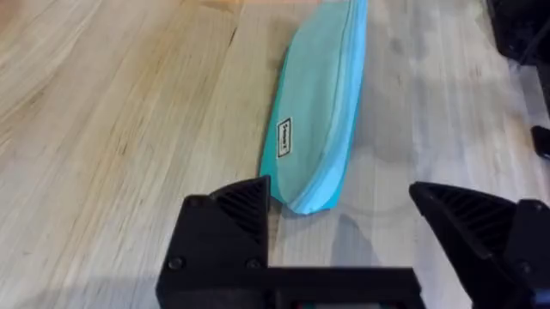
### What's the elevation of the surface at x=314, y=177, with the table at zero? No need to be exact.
80 mm

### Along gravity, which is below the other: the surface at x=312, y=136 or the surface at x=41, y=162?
the surface at x=41, y=162

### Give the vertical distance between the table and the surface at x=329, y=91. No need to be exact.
106 mm

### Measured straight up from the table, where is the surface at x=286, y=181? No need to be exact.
54 mm

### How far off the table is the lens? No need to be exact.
276 mm

